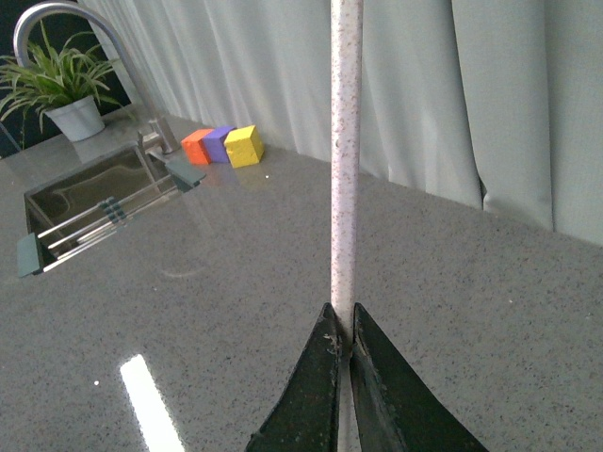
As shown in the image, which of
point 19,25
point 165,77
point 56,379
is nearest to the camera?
point 56,379

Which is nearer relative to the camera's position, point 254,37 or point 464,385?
point 464,385

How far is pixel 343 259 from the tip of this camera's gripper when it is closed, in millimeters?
19

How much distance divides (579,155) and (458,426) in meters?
0.408

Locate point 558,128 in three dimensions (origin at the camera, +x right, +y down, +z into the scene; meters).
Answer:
(0.256, -0.102, 0.371)

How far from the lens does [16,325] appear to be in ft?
1.853

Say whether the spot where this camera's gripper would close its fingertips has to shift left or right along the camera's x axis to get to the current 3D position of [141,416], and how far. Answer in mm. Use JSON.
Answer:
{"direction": "left", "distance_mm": 166}

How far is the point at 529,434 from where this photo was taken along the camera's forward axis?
264mm

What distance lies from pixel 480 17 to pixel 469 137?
13.2 cm

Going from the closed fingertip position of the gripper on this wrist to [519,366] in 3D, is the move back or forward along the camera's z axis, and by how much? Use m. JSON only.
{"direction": "forward", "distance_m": 0.205}

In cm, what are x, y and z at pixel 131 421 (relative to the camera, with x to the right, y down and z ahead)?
(-16.7, 18.8, 36.5)

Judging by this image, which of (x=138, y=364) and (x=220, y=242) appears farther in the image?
(x=220, y=242)

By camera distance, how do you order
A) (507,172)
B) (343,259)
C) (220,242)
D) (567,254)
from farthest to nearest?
(220,242), (507,172), (567,254), (343,259)

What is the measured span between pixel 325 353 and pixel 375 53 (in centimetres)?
48.7

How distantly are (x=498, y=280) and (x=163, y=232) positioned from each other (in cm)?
54.3

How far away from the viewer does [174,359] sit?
0.416 metres

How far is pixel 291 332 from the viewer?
400 millimetres

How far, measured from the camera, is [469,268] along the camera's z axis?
40.7 centimetres

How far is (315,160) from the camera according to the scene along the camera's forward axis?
737 millimetres

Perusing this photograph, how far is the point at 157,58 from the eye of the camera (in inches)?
45.60

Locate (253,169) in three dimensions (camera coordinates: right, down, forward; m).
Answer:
(-0.101, -0.127, 0.789)

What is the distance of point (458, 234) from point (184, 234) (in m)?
0.437

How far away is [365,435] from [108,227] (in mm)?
852

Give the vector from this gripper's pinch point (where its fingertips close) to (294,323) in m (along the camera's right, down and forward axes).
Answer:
(-0.016, 0.079, 0.310)

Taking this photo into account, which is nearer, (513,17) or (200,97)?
(513,17)

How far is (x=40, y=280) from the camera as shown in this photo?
663mm

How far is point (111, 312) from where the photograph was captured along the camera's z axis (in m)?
0.524
